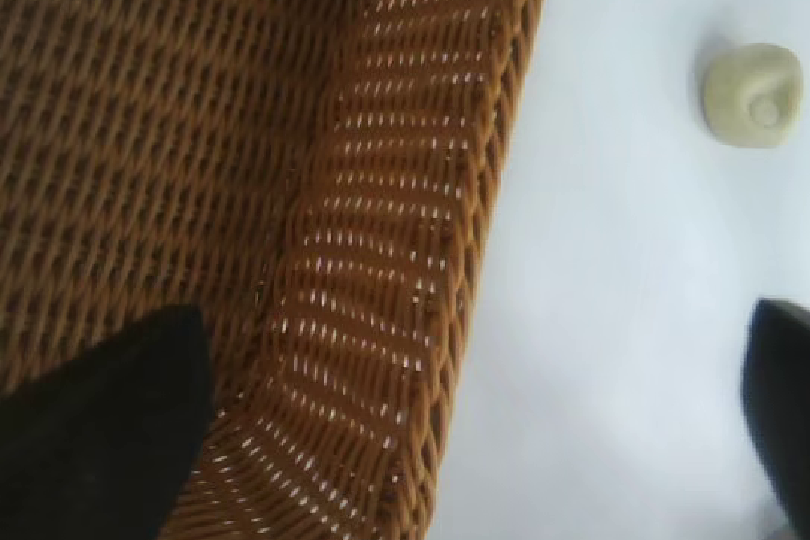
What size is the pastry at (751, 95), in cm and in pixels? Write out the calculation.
Real size ≈ 6.1 cm
Endpoints: (751, 44), (751, 148)
Size in pixels = 148 - 44 = 104 px
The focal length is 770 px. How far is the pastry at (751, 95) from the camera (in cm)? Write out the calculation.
Distance from the camera = focal length · real size / size in pixels = 770 · 6.1 / 104 = 45.2 cm
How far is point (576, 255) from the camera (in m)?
0.407
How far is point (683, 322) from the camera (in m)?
0.468
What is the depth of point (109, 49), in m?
0.254
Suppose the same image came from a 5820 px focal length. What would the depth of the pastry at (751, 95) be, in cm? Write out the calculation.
Distance from the camera = focal length · real size / size in pixels = 5820 · 6.1 / 104 = 341.4 cm
